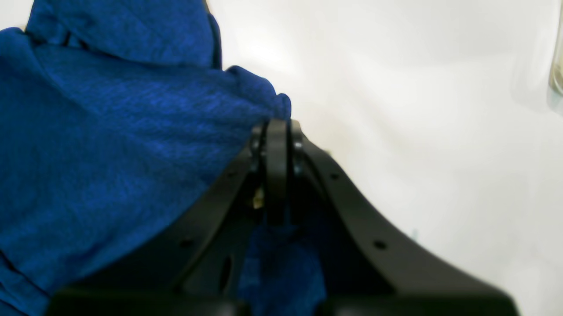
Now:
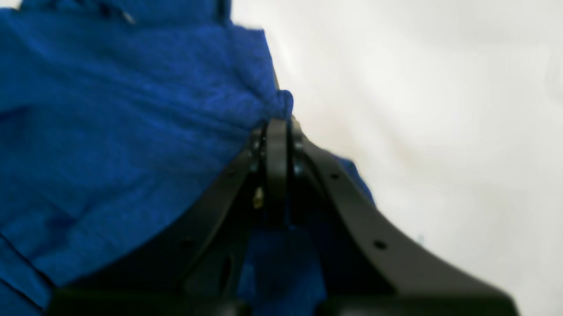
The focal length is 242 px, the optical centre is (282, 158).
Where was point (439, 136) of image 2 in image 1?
[407, 150]
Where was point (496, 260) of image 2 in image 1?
[473, 258]
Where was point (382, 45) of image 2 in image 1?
[348, 76]
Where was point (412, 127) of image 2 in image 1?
[383, 145]
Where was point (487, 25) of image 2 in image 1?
[439, 50]
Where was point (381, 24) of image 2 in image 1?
[345, 58]
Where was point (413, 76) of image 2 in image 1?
[379, 100]
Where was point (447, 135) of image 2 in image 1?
[415, 149]
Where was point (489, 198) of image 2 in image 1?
[459, 202]
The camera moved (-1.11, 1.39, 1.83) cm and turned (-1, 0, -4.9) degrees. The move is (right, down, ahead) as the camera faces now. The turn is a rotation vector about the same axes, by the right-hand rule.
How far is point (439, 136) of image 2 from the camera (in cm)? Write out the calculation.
In image 1: (407, 150)
Lens distortion: small
Without the rotation = (407, 150) rotated by (1, 0, 4.9) degrees = (407, 156)
Disparity in x = 407 − 439 = -32 px
Pixels from centre = 407 − 282 = 125 px
Depth = (focal length × move right − pixels from centre × move ahead) / disparity = (242 × (-1.11) − 125 × 1.83) / (-32) = (-268.62 − 228.75) / (-32) = -497.37 / (-32) = 15.5 cm
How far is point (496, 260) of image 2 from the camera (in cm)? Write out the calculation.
In image 1: (473, 258)
Lens distortion: small
Without the rotation = (473, 258) rotated by (1, 0, 4.9) degrees = (463, 269)
Disparity in x = 463 − 496 = -33 px
Pixels from centre = 463 − 282 = 181 px
Depth = (focal length × move right − pixels from centre × move ahead) / disparity = (242 × (-1.11) − 181 × 1.83) / (-33) = (-268.62 − 331.23) / (-33) = -599.85 / (-33) = 18.2 cm
